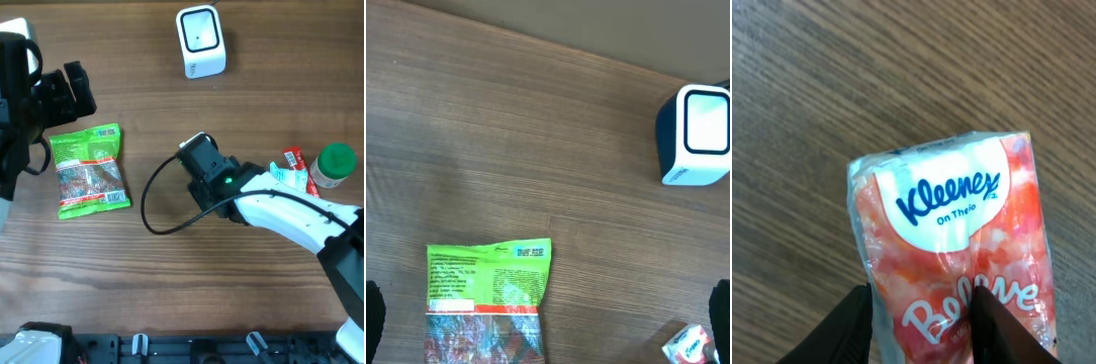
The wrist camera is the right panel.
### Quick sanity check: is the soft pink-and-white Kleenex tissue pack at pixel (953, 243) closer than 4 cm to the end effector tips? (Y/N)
Y

